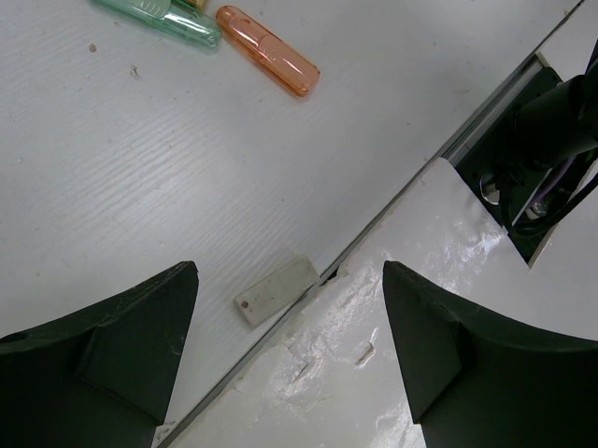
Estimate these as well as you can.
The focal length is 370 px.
If the green highlighter at (177, 18) and the orange highlighter at (271, 53) traded places in a tray, with the green highlighter at (177, 18) moving to where the orange highlighter at (271, 53) is, which way in the image would the green highlighter at (177, 18) move, left or right? right
To tow the green highlighter at (177, 18) closer to the centre of the photo, which side of it should the rope be tied to, right or left? right
